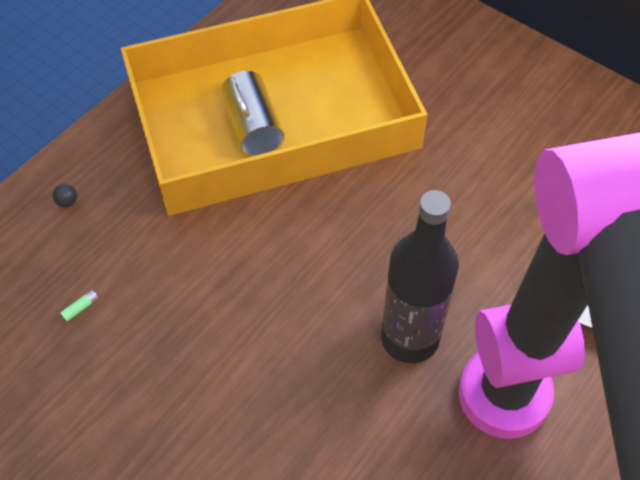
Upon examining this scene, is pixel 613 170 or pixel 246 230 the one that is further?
pixel 246 230

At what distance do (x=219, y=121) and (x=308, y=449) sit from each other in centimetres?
52.0

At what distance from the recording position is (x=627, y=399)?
2.073ft

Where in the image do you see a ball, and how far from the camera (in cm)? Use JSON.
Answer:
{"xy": [65, 195], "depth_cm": 122.2}

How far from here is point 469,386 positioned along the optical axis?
106.5cm

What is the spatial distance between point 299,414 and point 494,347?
0.276 meters

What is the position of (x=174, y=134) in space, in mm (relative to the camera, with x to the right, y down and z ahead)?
(-215, -156, 1312)

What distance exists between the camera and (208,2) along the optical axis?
8.383ft

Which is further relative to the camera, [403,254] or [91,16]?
[91,16]

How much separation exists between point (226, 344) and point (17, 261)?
1.031 ft

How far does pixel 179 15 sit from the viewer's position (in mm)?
2527

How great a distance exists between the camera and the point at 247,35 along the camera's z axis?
1.360 metres

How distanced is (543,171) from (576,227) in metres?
0.065

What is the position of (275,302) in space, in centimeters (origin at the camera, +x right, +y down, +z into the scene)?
(-5.8, 8.2, 116.6)

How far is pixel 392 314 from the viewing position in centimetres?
104.0

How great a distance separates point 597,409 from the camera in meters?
1.086

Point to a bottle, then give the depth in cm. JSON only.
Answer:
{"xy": [420, 284], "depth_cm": 95.6}

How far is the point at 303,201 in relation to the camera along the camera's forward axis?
1251mm

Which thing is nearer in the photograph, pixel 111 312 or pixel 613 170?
pixel 613 170
